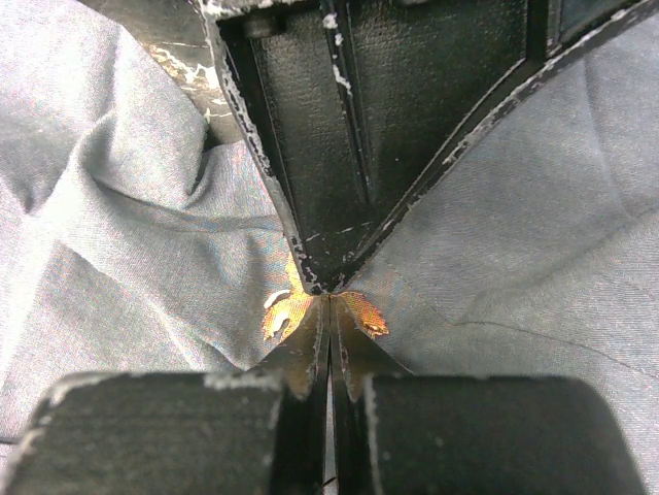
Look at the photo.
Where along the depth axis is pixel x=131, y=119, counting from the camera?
Estimated at 14.0 centimetres.
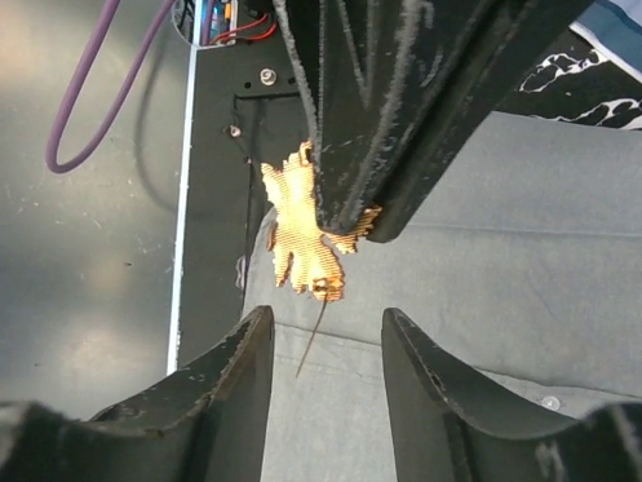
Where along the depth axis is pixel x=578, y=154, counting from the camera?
Estimated at 36.2 centimetres.
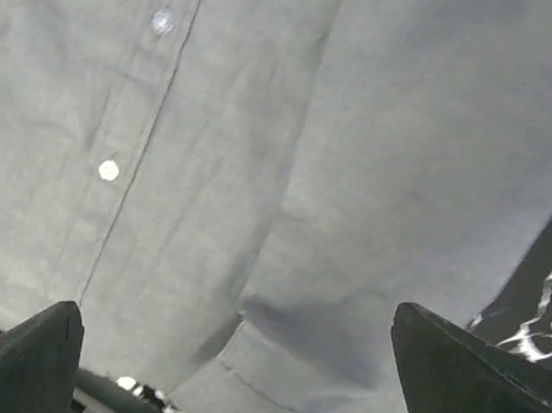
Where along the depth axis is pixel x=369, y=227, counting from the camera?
Estimated at 32.8 centimetres.
